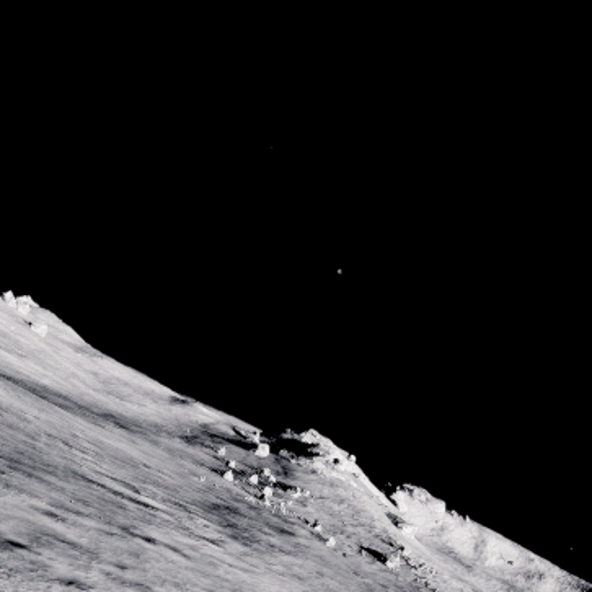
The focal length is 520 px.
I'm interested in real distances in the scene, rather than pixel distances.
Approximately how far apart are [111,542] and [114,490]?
6.70 metres

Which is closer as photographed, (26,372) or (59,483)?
(59,483)

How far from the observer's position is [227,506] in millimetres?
32447

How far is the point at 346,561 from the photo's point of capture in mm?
38679

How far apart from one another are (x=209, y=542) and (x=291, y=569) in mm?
5749

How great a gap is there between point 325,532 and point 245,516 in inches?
1032

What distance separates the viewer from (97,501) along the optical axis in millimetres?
14008

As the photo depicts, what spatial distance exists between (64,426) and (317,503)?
187 ft

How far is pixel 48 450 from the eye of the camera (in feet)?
56.2

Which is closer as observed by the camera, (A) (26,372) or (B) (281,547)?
(B) (281,547)

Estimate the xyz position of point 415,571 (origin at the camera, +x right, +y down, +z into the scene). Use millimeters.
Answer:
(14602, 34279, 60353)

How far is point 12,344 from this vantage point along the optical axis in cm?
7563

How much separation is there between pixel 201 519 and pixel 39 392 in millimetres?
32947

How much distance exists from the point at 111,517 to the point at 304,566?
47.5ft

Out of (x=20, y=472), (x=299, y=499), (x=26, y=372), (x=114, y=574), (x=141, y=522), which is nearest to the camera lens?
(x=114, y=574)

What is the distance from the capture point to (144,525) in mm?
14362

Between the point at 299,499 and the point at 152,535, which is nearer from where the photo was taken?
the point at 152,535

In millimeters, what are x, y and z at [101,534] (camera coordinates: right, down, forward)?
(-4445, 5502, 11129)

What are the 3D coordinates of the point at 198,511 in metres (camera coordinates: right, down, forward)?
(-4.62, 10.25, 23.15)

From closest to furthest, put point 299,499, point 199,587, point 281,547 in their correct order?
point 199,587 → point 281,547 → point 299,499

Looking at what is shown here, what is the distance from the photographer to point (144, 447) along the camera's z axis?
45.4 metres

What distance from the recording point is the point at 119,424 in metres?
57.5

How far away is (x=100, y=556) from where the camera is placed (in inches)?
374
